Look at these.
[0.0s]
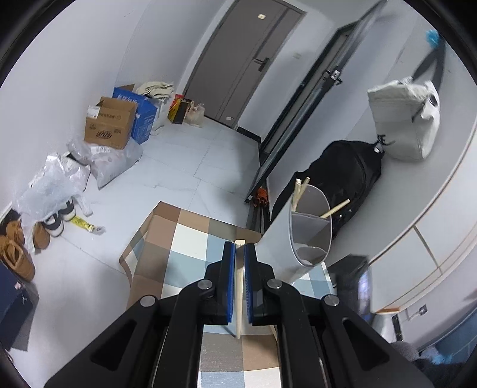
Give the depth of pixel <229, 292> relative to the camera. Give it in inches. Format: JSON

{"answer_in": 2.8}

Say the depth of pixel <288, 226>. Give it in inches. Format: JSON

{"answer_in": 10.3}

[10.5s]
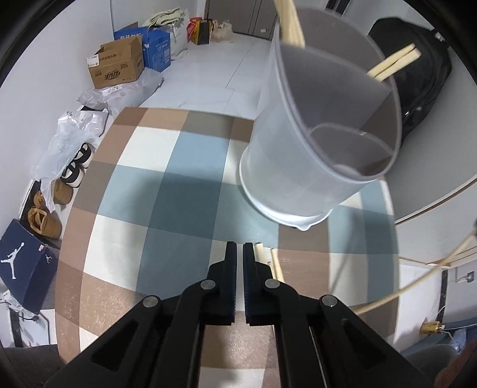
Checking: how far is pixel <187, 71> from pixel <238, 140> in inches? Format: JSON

{"answer_in": 43.7}

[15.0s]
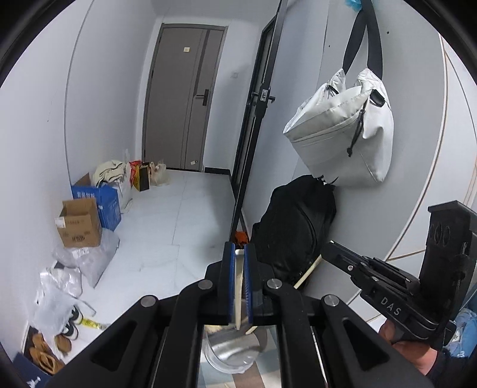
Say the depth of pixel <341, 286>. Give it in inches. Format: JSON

{"answer_in": 16.0}

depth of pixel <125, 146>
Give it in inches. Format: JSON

{"answer_in": 68.5}

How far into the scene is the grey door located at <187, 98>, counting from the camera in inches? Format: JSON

{"answer_in": 76.4}

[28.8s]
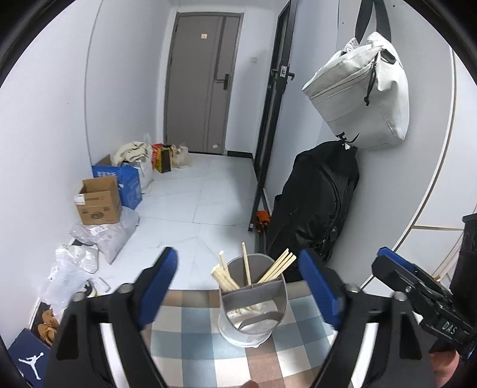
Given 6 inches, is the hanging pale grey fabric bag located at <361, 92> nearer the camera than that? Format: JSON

{"answer": false}

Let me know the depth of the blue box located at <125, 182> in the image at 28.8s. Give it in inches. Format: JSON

{"answer_in": 41.5}

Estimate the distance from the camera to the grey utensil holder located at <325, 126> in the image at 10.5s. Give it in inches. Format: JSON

{"answer_in": 3.6}

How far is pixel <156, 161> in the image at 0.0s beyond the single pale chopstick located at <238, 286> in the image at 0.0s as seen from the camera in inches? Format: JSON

{"answer_in": 39.1}

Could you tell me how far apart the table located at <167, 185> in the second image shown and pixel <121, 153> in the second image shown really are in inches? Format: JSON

{"answer_in": 3.2}

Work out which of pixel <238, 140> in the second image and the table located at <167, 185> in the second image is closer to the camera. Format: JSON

{"answer": "table located at <167, 185> in the second image"}

